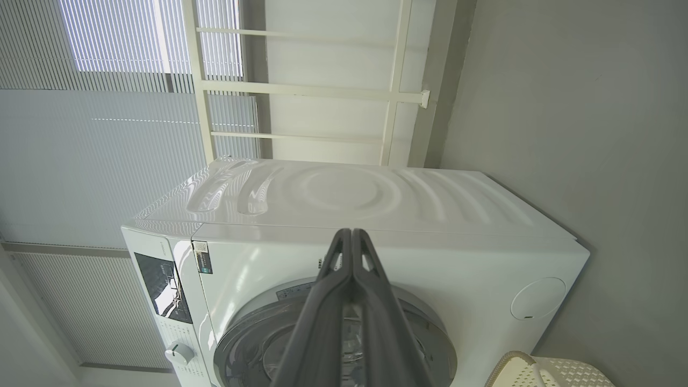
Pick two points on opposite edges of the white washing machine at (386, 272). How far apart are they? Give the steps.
Actual size ≈ 75.8 cm
Endpoints: (137, 272), (579, 272)
Apparent size = 579 - 137 = 442 px
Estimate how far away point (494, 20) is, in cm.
73.3
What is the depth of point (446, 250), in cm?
40.4
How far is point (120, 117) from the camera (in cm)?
116.2
